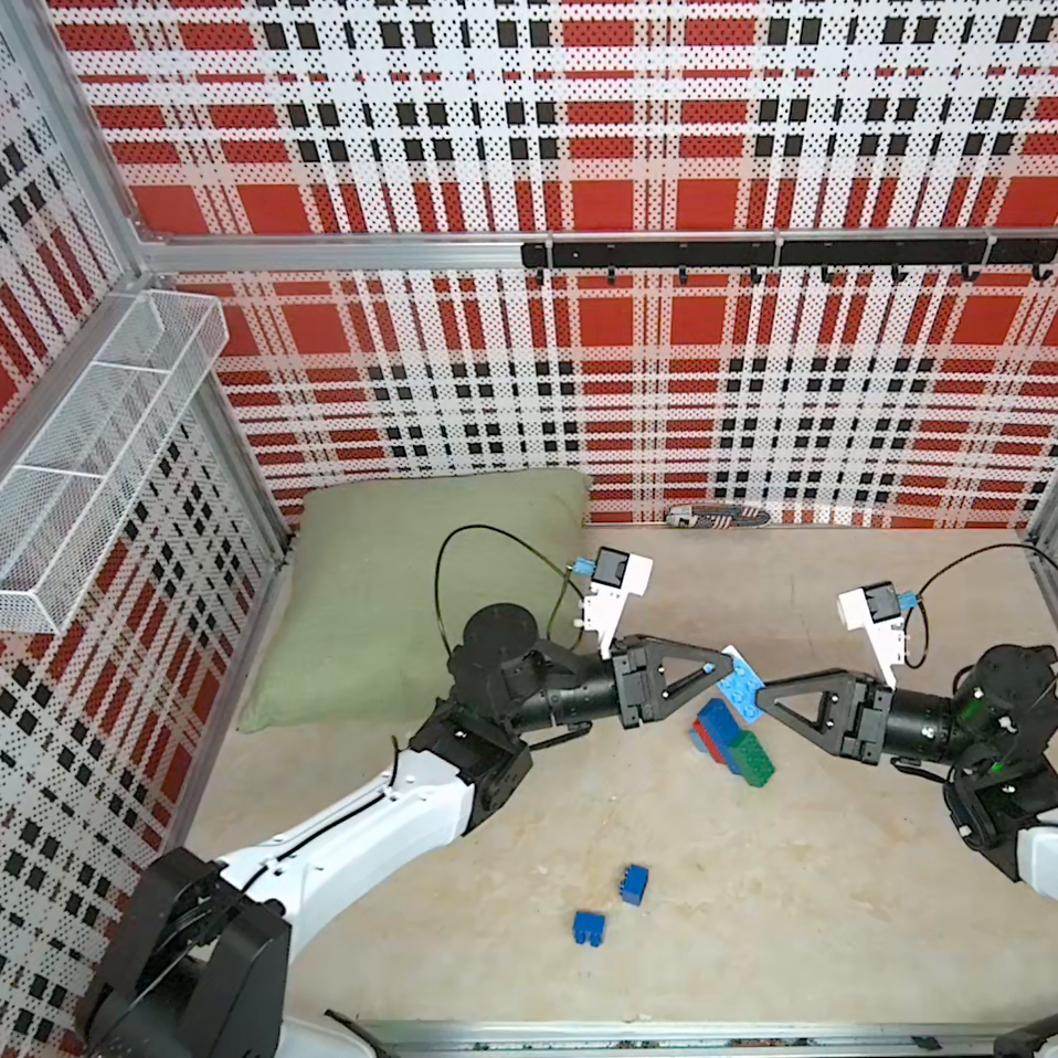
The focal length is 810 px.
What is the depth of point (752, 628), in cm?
112.7
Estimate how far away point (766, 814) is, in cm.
95.2
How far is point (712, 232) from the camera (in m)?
0.936
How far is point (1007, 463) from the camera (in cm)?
118.6
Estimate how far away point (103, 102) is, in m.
0.811
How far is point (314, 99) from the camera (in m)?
0.812
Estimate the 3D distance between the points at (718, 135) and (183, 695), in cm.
91.2
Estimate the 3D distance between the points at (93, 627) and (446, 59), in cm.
68.3
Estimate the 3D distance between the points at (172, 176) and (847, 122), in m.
0.714
